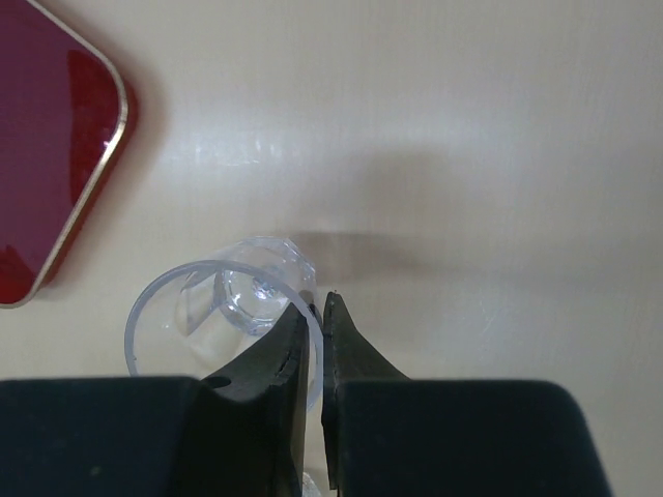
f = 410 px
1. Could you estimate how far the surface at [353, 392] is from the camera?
The depth is 33 millimetres.
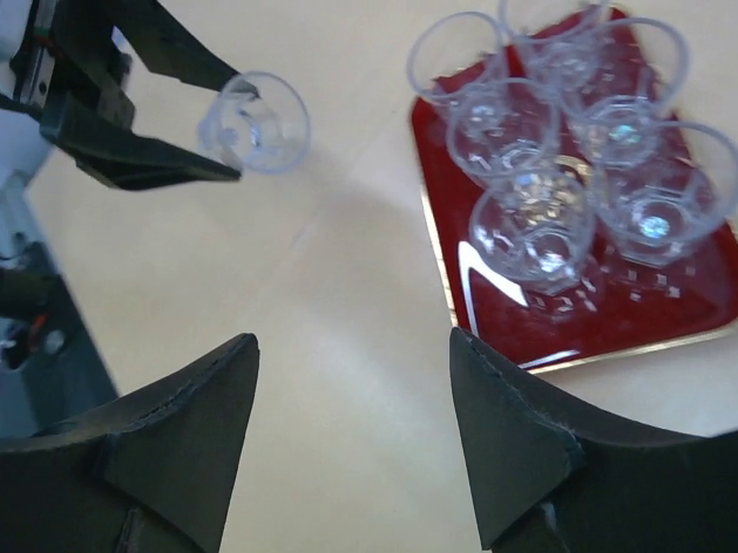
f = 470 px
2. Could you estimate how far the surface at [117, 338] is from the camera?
The depth is 513 millimetres.
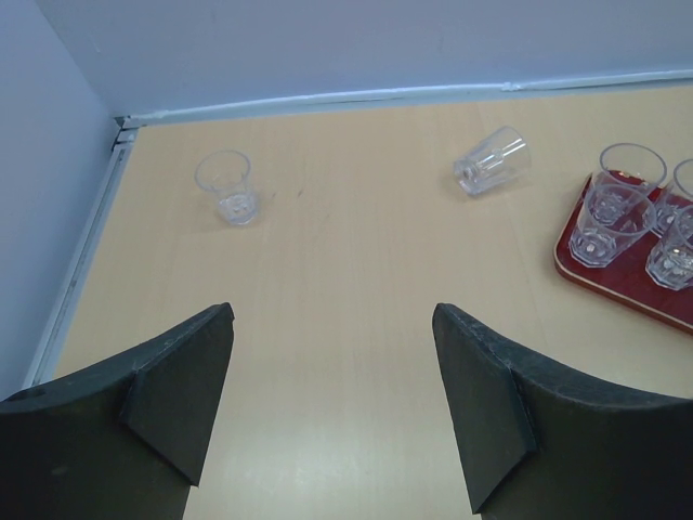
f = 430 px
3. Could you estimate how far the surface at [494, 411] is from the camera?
The depth is 90 millimetres.
